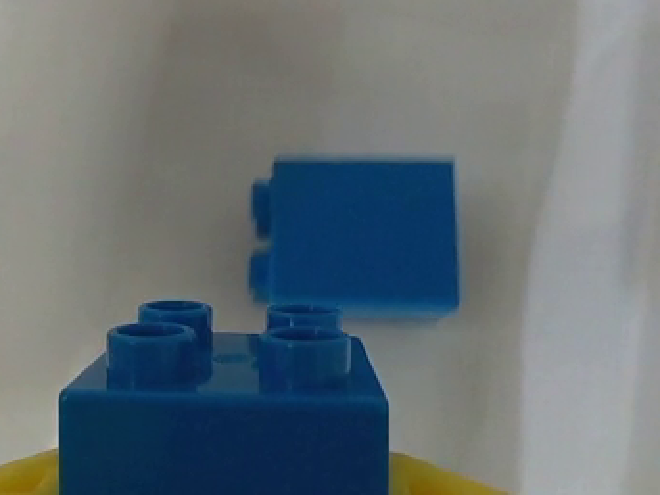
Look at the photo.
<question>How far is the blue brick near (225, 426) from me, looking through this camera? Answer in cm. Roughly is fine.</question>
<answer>7</answer>
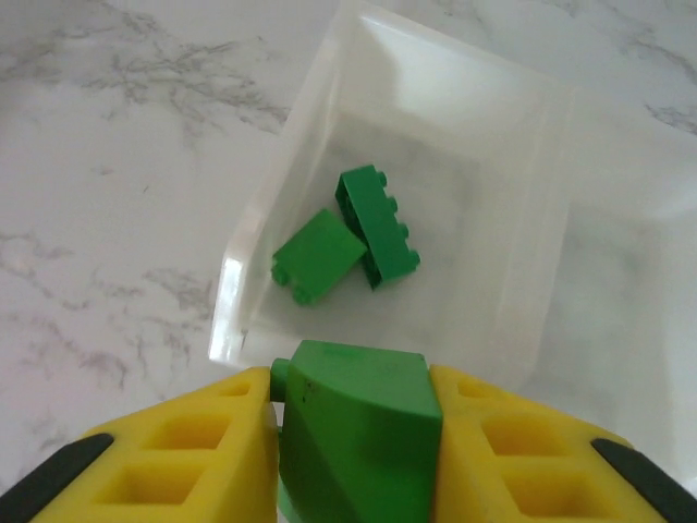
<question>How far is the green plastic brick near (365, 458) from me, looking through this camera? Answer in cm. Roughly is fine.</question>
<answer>8</answer>
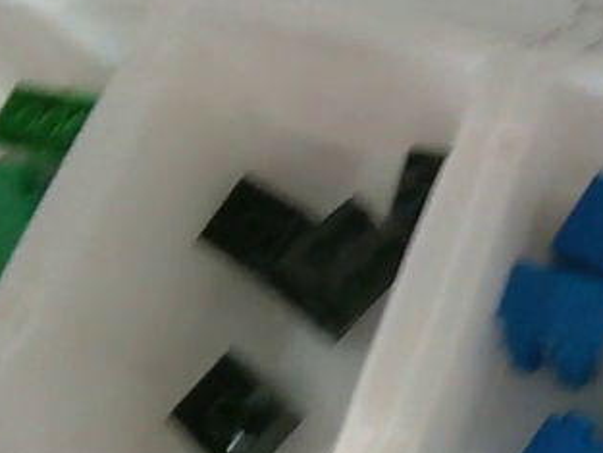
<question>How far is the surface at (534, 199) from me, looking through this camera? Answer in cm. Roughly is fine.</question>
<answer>22</answer>
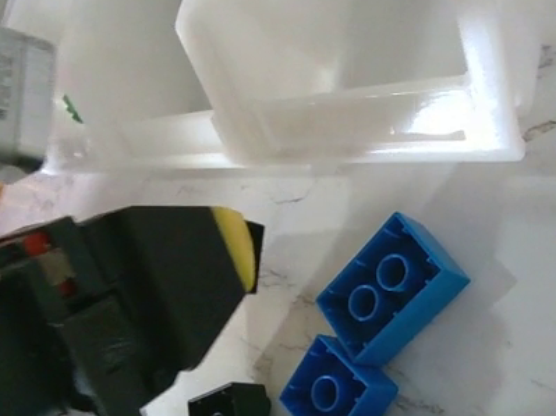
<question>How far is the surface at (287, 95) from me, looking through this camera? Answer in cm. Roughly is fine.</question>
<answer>24</answer>
